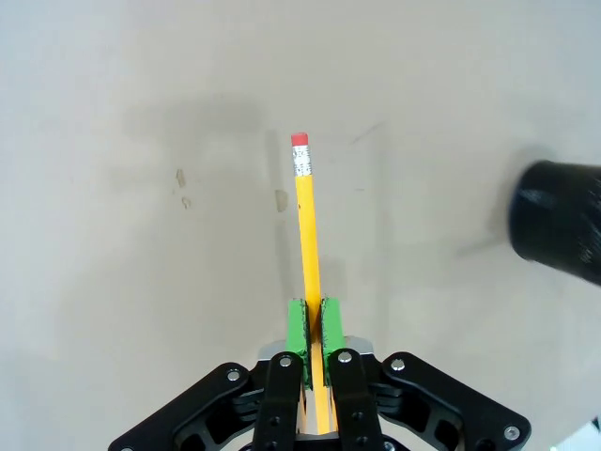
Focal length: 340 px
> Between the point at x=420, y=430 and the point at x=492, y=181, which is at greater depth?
Looks like the point at x=492, y=181.
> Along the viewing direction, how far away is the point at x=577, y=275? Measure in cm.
It's about 16.4 cm away.
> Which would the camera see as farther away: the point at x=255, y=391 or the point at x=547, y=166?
The point at x=547, y=166 is further.
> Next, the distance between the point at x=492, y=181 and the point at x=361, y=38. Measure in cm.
They're about 12.9 cm apart.
